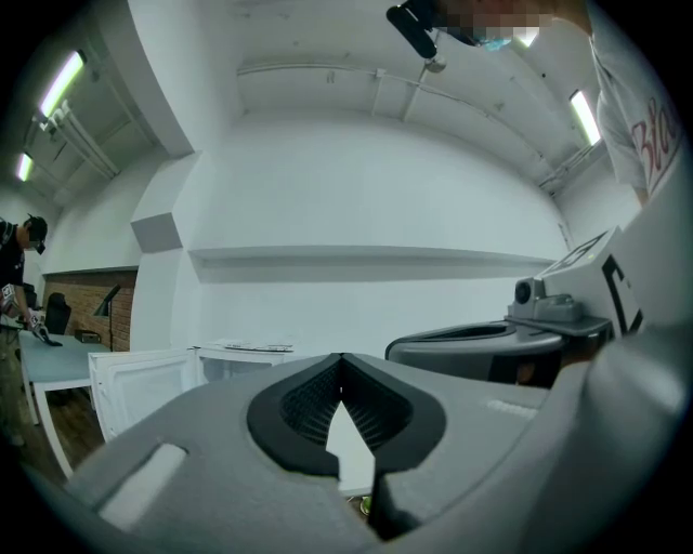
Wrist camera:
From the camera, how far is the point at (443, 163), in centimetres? That's 120 cm.
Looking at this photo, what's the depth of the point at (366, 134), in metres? The point at (366, 134) sits about 1.15 m away.
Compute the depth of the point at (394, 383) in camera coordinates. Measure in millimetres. 73 mm, roughly.
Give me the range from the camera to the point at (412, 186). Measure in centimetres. I'd say 102 cm.
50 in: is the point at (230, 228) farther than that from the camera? No.
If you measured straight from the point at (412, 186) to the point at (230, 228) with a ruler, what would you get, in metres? ~1.18 m
